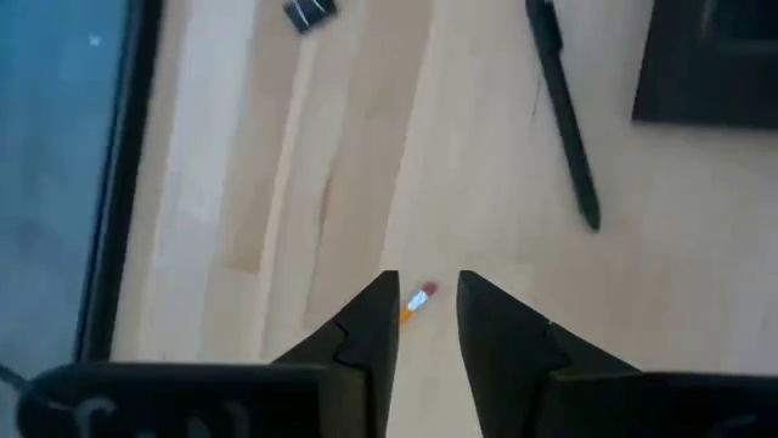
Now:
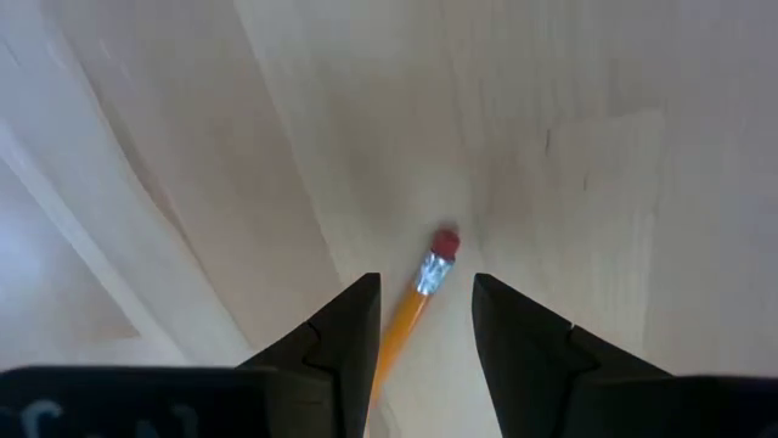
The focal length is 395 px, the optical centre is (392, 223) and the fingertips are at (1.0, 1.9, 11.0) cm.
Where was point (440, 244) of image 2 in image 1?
[427, 287]
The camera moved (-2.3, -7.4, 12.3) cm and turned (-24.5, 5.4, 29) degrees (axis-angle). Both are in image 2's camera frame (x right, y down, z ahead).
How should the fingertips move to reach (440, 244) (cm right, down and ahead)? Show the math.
Match in image 1: (427, 287)
Lens distortion: small
With the camera's turn undone = (427, 287) rotated by (24.5, -5.4, -29) degrees = (375, 106)
Parallax in y = 106 - 244 = -138 px
Pixels from centre = 106 - 223 = -117 px
Depth = (focal length * move down - pixels from centre * move ahead) / parallax = (395 * (-7.4) - (-117) * 12.3) / (-138) = (-2923 - (-1439.1)) / (-138) = -1483.9 / (-138) = 10.8 cm
Right of the camera = (x - centre x) * depth / focal length = (440 - 392) * 10.8 / 395 = 1.3 cm
Down from the camera = (y - centre y) * depth / focal length = (244 - 223) * 10.8 / 395 = 0.6 cm
Offset = (right, down, depth) - fingertips = (1.3, 0.6, 10.8) - (1.0, 1.9, 11.0) = (0.3, -1.3, -0.2) cm
Between the fingers? maybe
